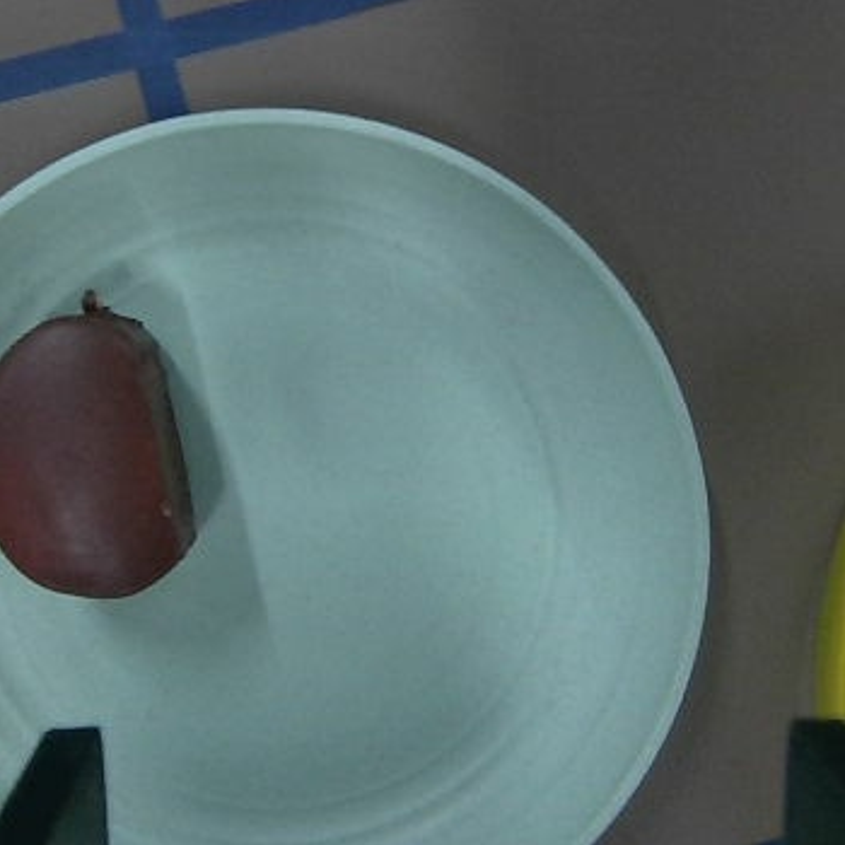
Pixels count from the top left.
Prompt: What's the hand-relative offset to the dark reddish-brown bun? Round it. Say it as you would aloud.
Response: left: seven centimetres; up: two centimetres; forward: seven centimetres

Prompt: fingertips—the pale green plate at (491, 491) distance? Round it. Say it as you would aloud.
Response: twelve centimetres

